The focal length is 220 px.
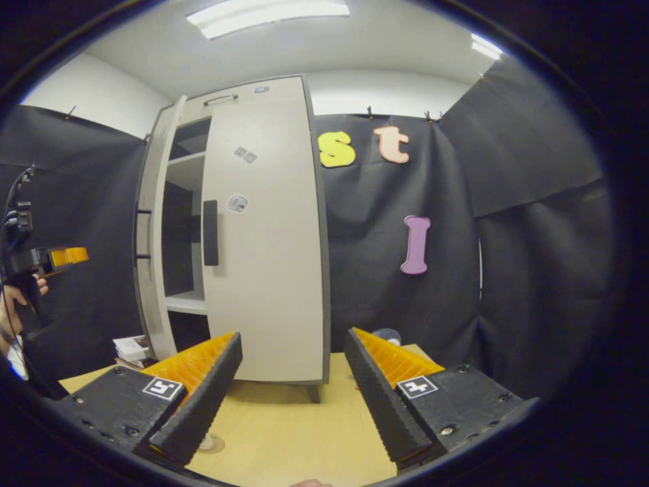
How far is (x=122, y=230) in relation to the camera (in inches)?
29.53

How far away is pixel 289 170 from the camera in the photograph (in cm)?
43.6

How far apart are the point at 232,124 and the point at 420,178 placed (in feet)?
2.74

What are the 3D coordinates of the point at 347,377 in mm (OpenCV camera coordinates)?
(100, 503, 596)

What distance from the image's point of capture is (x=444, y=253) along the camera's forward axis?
0.89 metres

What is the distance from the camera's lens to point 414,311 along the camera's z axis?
2.983 ft

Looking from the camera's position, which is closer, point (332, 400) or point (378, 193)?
point (332, 400)

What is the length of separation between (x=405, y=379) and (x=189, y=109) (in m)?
0.81

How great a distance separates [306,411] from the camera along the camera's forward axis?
0.40 meters

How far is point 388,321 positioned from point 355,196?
2.188 ft

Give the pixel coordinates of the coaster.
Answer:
(207, 443)

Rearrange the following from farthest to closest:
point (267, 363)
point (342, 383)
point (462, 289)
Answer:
point (462, 289) → point (342, 383) → point (267, 363)

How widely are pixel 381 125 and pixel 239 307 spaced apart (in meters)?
1.14

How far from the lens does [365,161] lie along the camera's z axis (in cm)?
95.6

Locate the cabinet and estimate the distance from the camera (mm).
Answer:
(261, 88), 458 mm

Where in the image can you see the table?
(288, 432)

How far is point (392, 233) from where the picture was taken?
0.93 metres

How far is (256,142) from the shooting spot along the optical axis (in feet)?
1.44

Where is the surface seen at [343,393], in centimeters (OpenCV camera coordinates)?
(8.1, 49.7, 49.4)

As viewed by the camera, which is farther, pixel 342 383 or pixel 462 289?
pixel 462 289
